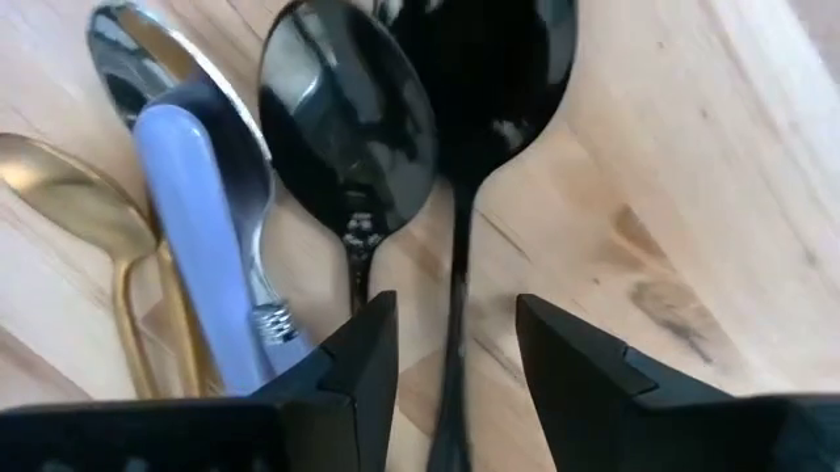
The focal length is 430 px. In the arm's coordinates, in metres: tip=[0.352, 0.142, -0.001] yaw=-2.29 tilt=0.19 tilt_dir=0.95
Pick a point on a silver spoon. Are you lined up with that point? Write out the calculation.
Silver spoon: pixel (125, 53)
Spot straight below the gripper: (471, 298)
Offset right in the picture ≈ -0.079 m
Offset up in the picture ≈ 0.060 m
Picture right, in the arm's axes = (cos(yaw), sin(yaw)) = (cos(-2.29), sin(-2.29)) = (-0.659, -0.752)
Picture up, in the arm's axes = (-sin(yaw), cos(yaw)) = (0.752, -0.659)
Move = offset right × picture right + offset up × picture up = -0.079 × (-0.659, -0.752) + 0.060 × (0.752, -0.659) = (0.097, 0.020) m
Target = tip + move = (0.352, 0.142) + (0.097, 0.020) = (0.449, 0.162) m
Length of the move = √(0.097² + 0.020²) = 0.099 m
Lined up (within 0.02 m)? 0.099 ≥ 0.02, so no
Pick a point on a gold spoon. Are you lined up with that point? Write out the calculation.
Gold spoon: pixel (66, 197)
Spot straight below the gripper: (471, 298)
Offset right in the picture ≈ -0.107 m
Offset up in the picture ≈ 0.025 m
Picture right, in the arm's axes = (cos(yaw), sin(yaw)) = (cos(-2.29), sin(-2.29)) = (-0.659, -0.752)
Picture up, in the arm's axes = (-sin(yaw), cos(yaw)) = (0.752, -0.659)
Move = offset right × picture right + offset up × picture up = -0.107 × (-0.659, -0.752) + 0.025 × (0.752, -0.659) = (0.089, 0.064) m
Target = tip + move = (0.352, 0.142) + (0.089, 0.064) = (0.441, 0.206) m
Length of the move = √(0.089² + 0.064²) = 0.110 m
Lined up (within 0.02 m)? 0.110 ≥ 0.02, so no
